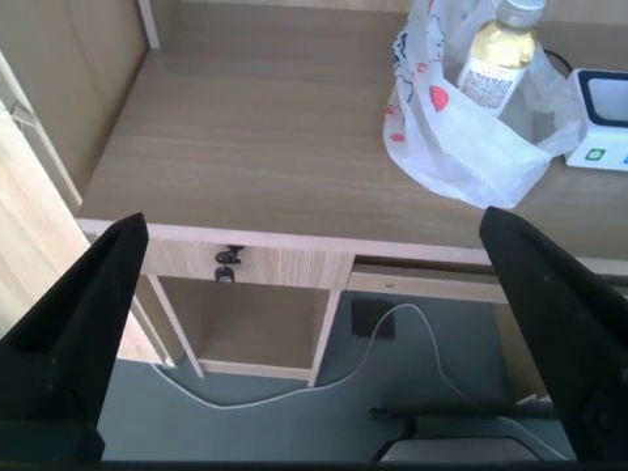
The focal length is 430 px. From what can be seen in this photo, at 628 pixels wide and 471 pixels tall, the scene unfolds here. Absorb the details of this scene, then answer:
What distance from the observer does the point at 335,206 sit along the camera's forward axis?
485mm

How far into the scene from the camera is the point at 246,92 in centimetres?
58.9

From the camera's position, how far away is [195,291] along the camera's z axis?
86.8 cm

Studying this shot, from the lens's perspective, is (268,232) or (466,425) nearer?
(268,232)

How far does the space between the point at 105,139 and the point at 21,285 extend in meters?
0.344

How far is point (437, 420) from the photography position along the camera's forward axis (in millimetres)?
1033

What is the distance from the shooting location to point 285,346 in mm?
986

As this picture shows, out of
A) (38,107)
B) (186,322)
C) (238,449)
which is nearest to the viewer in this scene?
(38,107)

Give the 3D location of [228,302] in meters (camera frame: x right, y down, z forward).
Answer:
(-0.209, 0.165, 1.030)

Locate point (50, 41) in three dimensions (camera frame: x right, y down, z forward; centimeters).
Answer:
(-26.4, -19.5, 41.1)

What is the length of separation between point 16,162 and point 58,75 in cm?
10.3

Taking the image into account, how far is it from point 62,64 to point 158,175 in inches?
5.95

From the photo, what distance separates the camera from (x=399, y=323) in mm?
1169

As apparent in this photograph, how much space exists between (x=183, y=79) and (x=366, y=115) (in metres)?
0.259

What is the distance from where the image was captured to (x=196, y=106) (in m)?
0.562

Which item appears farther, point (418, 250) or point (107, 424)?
point (107, 424)

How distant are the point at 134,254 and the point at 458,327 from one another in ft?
3.852

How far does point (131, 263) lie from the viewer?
0.365 ft

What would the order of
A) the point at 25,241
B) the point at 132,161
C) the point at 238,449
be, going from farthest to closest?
the point at 238,449 > the point at 25,241 > the point at 132,161

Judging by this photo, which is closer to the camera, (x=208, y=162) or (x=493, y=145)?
(x=493, y=145)

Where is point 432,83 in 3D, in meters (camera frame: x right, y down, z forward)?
(0.121, -0.157, 0.464)

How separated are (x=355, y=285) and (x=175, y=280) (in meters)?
0.316

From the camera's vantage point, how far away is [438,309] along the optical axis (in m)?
1.217
